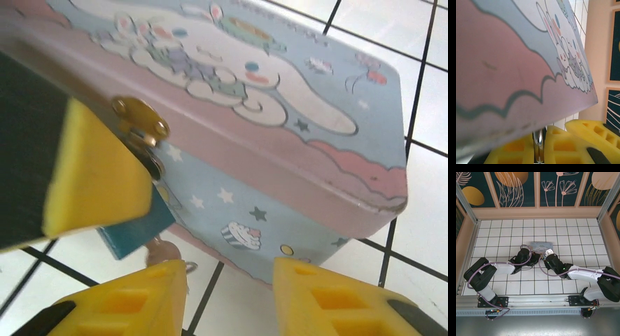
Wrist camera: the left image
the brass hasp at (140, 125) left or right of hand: Left
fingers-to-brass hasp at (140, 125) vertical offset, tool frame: Up by 1.8 inches
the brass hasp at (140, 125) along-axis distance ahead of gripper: 0.8 inches
